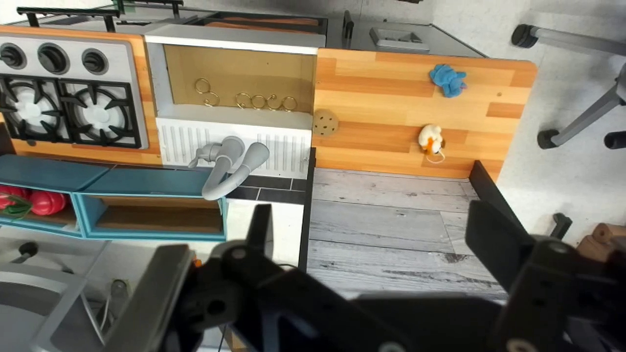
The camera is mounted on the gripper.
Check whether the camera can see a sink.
Yes

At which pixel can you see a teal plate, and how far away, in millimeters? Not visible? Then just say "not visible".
not visible

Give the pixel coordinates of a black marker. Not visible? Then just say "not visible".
not visible

